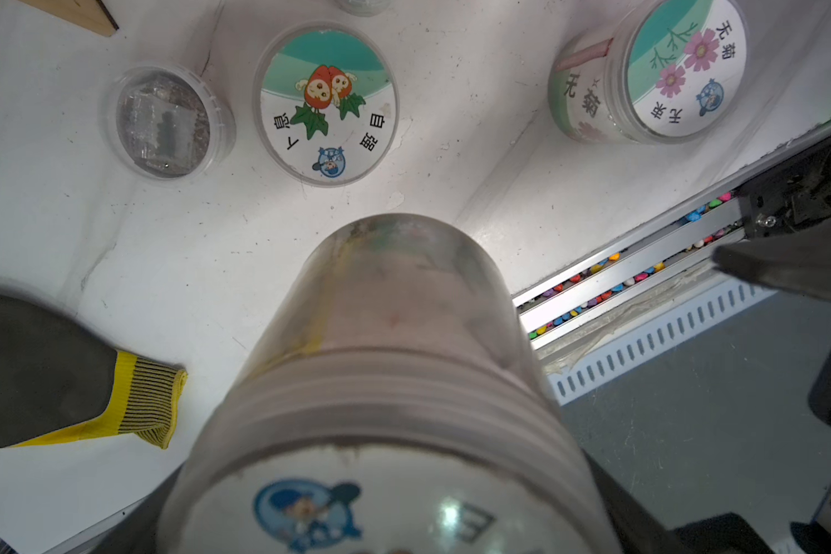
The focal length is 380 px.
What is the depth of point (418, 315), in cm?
7.5
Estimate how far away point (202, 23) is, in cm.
26.8
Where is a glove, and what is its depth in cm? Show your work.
Location: (34, 386)
Opposite edges: (24, 445), (27, 303)
Size in the image = sqrt((27 - 24)**2 + (445 - 303)**2) = 142 px
Physical size ~ 11.9 cm
Depth = focal length * physical size / size in the image = 380 * 11.9 / 142 = 31.8 cm
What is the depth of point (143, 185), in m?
0.292
